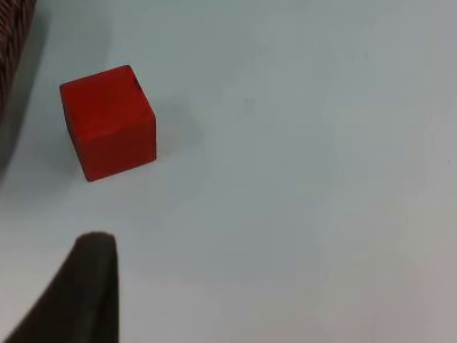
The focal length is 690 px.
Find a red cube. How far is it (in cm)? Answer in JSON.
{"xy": [109, 122], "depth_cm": 42.8}
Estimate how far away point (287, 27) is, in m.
0.541
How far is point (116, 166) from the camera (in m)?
0.455
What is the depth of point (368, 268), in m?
0.412
